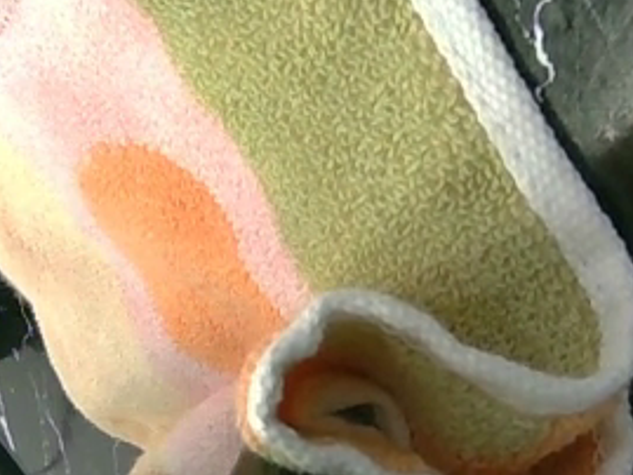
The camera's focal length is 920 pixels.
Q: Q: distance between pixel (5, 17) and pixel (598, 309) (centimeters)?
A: Around 10.6 centimeters, point to point.
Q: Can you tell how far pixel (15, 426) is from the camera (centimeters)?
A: 35.0 centimeters, roughly.
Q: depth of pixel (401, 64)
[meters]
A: Pixel (401, 64) sits about 0.105 meters away.
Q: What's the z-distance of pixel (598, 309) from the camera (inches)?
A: 3.9 inches, roughly.
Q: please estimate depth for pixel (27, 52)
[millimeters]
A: I'd say 151 millimeters.
